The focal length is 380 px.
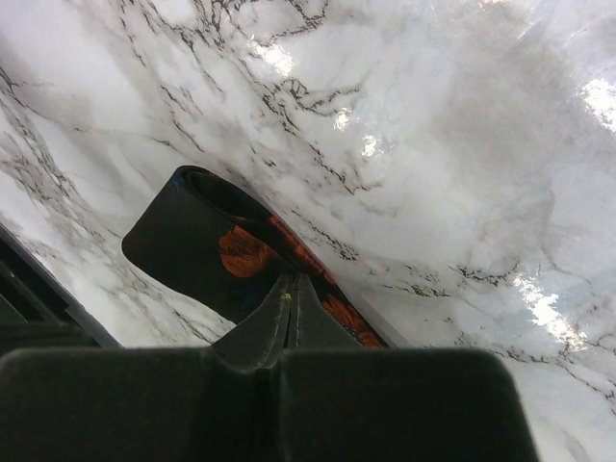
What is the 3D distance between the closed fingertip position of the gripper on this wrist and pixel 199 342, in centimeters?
8.9

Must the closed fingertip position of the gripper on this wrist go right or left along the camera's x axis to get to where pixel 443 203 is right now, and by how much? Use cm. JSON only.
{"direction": "right", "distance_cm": 5.0}

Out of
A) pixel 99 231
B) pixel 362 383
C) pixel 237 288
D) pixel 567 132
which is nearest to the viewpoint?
pixel 362 383

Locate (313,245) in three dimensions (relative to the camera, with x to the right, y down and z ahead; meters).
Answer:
(0.001, 0.005, 0.151)

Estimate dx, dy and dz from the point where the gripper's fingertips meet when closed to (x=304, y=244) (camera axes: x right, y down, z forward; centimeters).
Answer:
(0.4, -1.5, 0.4)

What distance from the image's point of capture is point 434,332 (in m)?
0.145

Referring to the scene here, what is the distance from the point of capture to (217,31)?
13.1 cm

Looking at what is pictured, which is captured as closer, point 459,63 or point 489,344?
point 459,63

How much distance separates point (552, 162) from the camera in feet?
0.352

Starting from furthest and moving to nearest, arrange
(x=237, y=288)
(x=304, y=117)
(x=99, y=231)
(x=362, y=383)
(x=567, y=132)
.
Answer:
(x=99, y=231)
(x=237, y=288)
(x=304, y=117)
(x=567, y=132)
(x=362, y=383)

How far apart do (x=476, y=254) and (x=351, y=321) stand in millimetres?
55

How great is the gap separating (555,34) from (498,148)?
3.1cm

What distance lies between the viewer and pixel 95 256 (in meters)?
0.213

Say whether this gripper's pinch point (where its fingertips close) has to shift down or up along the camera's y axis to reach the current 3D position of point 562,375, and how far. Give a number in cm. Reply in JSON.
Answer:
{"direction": "down", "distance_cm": 3.1}

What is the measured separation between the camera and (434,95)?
4.44 inches

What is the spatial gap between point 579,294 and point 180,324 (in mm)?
183

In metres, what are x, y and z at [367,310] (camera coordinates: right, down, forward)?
(0.023, 0.031, 0.154)

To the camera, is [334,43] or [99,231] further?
[99,231]

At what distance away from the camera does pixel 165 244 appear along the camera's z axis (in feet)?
0.472

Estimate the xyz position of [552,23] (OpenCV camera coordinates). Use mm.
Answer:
(62, -53, 95)

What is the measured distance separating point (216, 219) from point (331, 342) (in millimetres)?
77

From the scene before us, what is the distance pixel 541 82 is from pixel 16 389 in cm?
12.4

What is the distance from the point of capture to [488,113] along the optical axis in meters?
0.109

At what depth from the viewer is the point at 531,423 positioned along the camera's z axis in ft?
0.474

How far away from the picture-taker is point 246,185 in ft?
0.499

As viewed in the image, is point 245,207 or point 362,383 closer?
point 362,383

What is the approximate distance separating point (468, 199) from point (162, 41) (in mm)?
125
